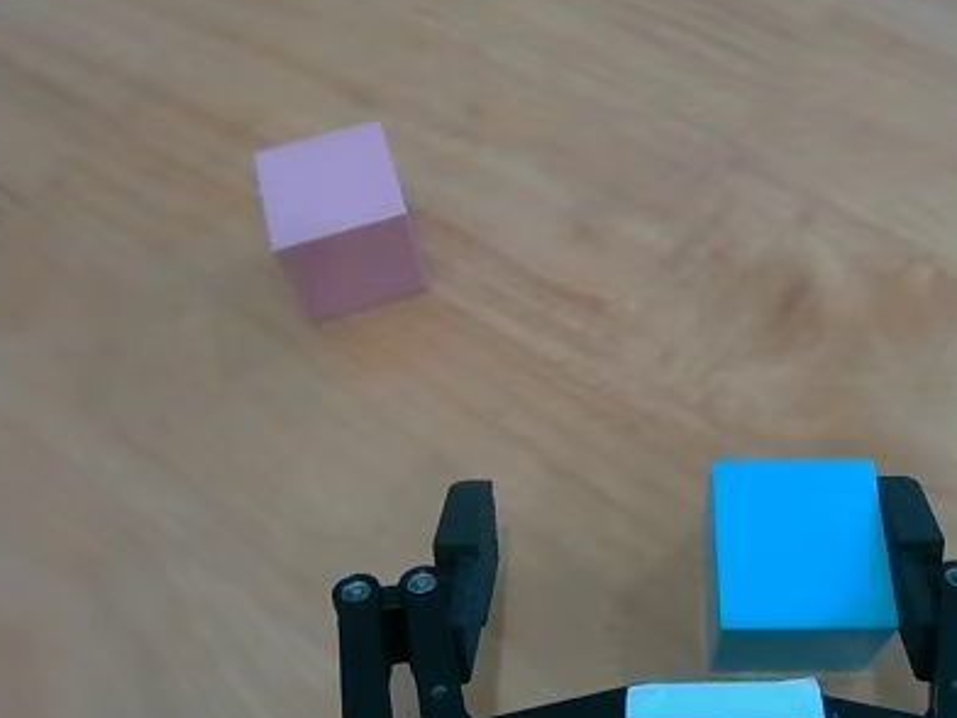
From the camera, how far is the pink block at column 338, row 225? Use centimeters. about 20.8 cm
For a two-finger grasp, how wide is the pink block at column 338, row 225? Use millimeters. about 29 mm
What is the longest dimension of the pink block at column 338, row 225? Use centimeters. about 4.1 cm
